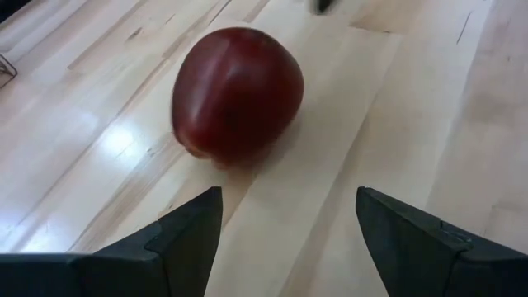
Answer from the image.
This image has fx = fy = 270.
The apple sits 4.9 inches from the camera.
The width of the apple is 2.6 inches.
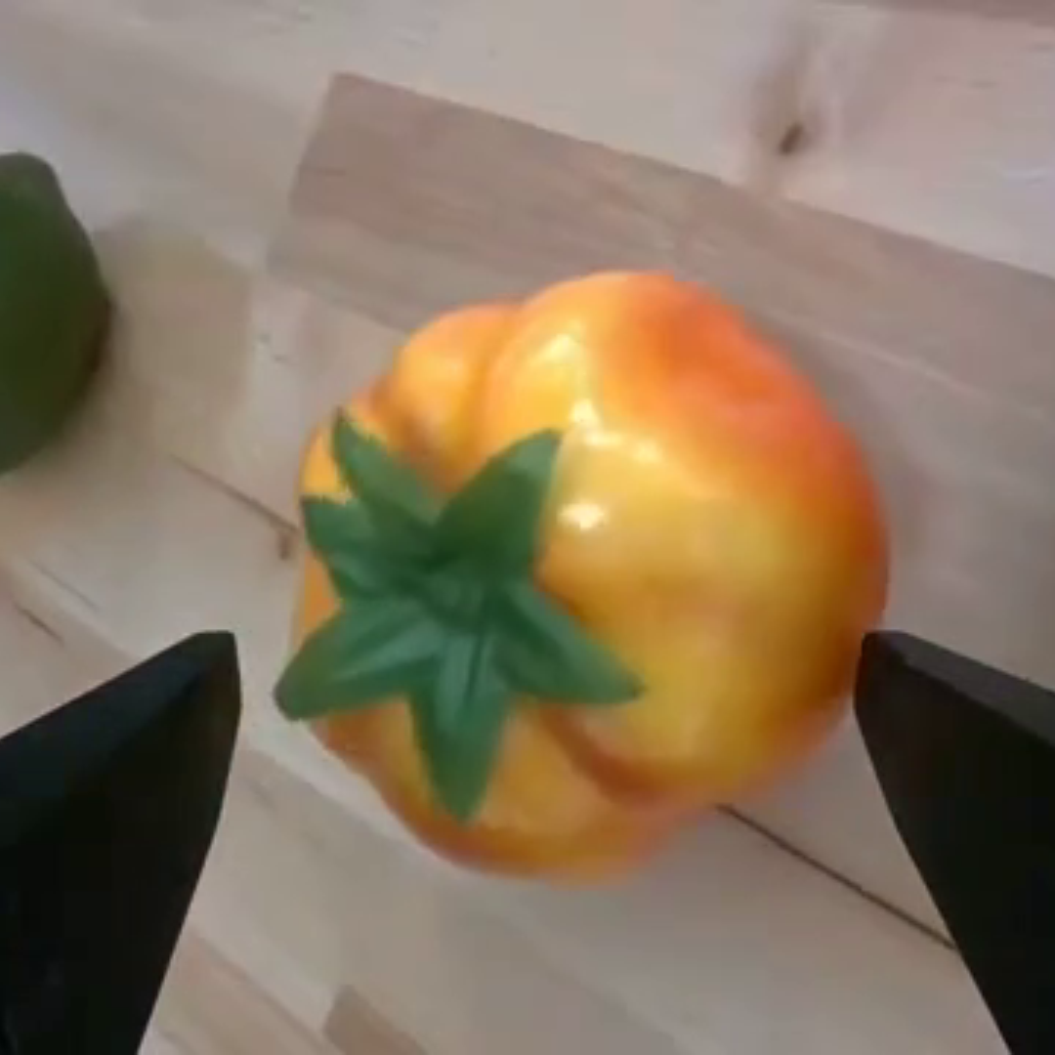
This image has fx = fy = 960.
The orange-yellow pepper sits 4.0 inches from the camera.
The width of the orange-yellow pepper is 2.9 inches.
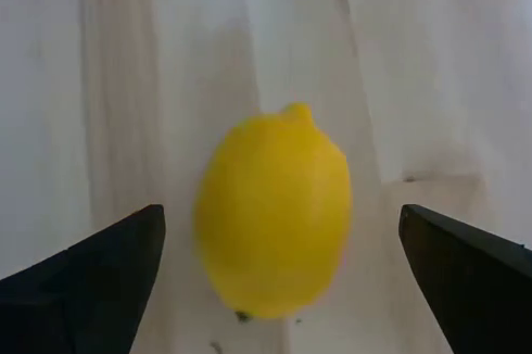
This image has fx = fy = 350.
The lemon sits 3.8 inches from the camera.
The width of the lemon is 1.9 inches.
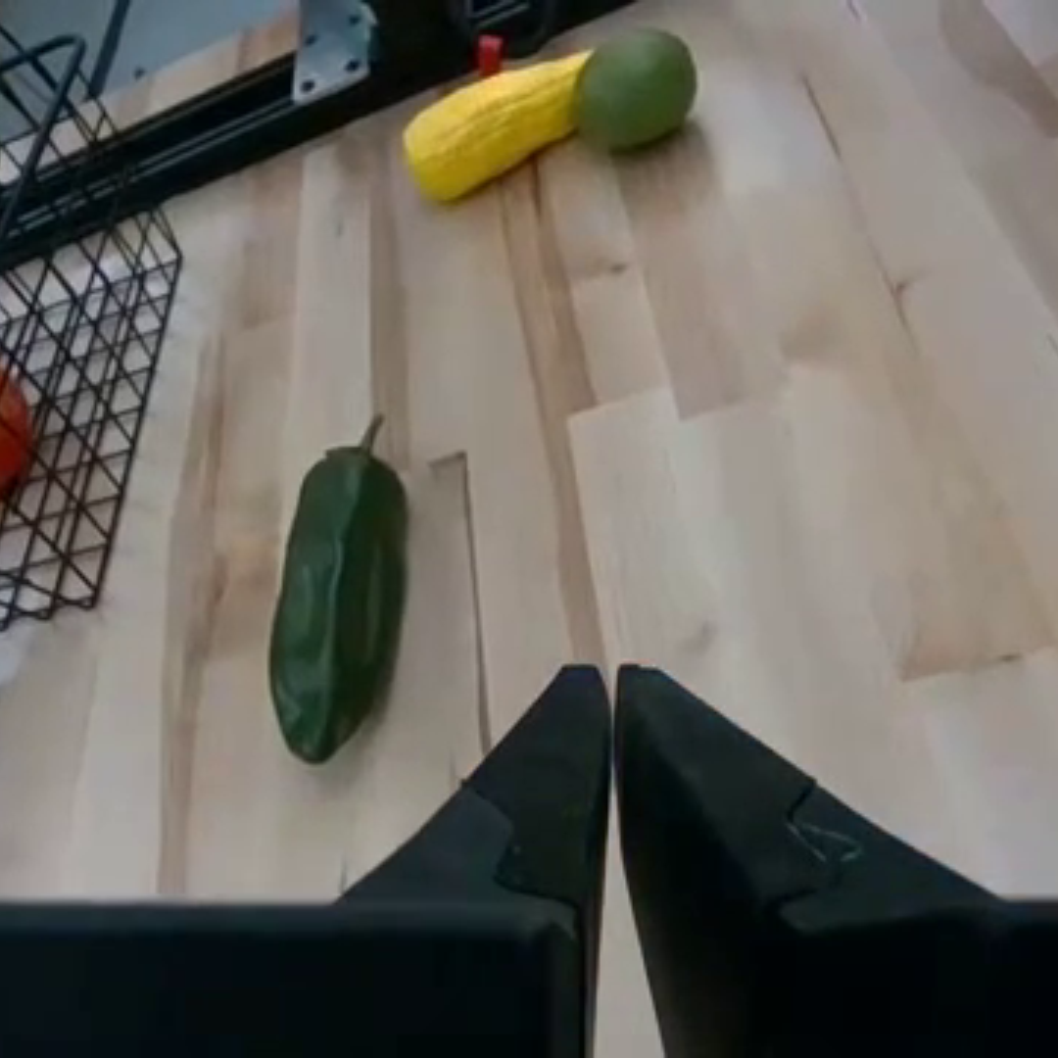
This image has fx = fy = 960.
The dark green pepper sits 13.3 inches from the camera.
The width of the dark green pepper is 1.8 inches.
